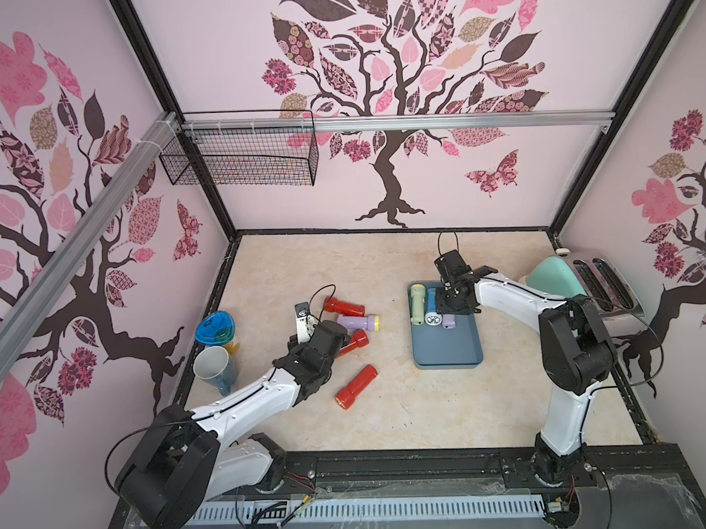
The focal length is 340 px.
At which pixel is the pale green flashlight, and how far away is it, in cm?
(416, 291), 102.0 cm
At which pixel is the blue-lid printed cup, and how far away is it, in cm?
(217, 328), 87.9 cm
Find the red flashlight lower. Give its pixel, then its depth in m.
(344, 399), 0.822 m
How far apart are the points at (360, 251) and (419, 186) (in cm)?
30.0
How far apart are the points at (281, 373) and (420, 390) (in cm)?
41.4
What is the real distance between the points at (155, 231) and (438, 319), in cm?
77.7
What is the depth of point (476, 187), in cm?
116.2
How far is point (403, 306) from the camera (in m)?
1.030
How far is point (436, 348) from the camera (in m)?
0.933
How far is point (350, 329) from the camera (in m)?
0.972
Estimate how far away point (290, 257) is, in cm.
116.8
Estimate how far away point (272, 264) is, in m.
1.148
